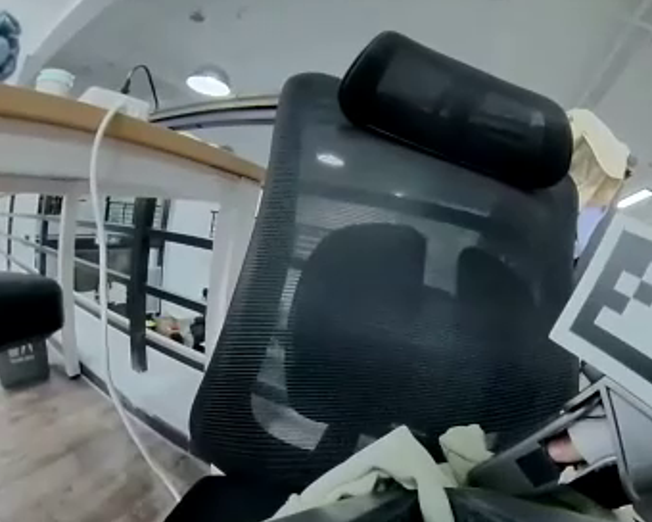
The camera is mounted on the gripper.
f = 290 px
I'm trying to figure out if the spot at pixel x=503, y=146 or the spot at pixel x=583, y=423 is closer to the camera. Which? Answer: The spot at pixel x=583, y=423 is closer.
Estimate how far from the lens the spot at pixel x=595, y=119 is. Answer: Around 407 mm.
I want to know how far the spot at pixel x=242, y=334 is from the camera. Answer: Close to 286 mm.
quick q: the spot at pixel x=443, y=152 farther from cam than the spot at pixel x=215, y=177? Answer: nope
Tell me the distance from the viewpoint to the spot at pixel x=440, y=116. Answer: It's roughly 395 mm from the lens.
